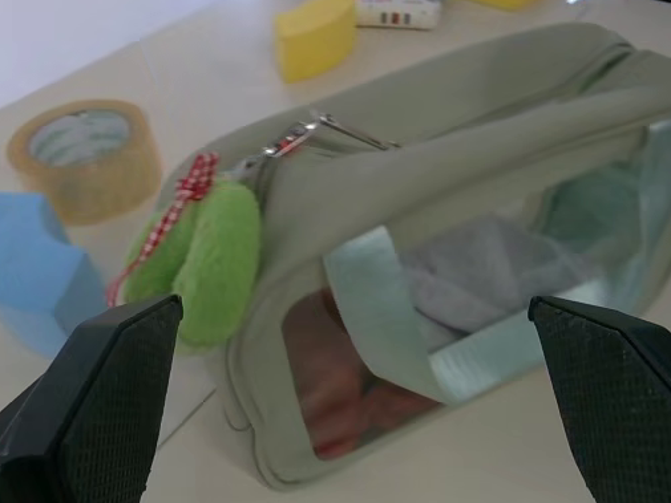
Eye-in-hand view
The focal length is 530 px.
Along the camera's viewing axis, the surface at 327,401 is 8.7 inches out.
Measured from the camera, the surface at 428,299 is 10.3 inches away.
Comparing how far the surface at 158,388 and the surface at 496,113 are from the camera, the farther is the surface at 496,113.
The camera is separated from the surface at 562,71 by 9.7 inches.
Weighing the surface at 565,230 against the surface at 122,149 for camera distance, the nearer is the surface at 565,230.
